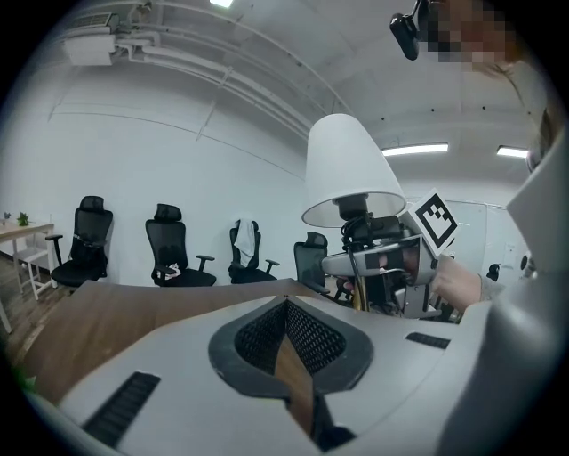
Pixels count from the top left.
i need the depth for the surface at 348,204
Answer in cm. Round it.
19 cm

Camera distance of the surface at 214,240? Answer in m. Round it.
1.66 m

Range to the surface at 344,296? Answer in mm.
1951 mm

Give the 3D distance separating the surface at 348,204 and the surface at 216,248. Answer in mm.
1817 mm

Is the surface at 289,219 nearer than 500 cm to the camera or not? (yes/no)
yes

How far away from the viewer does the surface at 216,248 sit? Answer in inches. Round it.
66 in

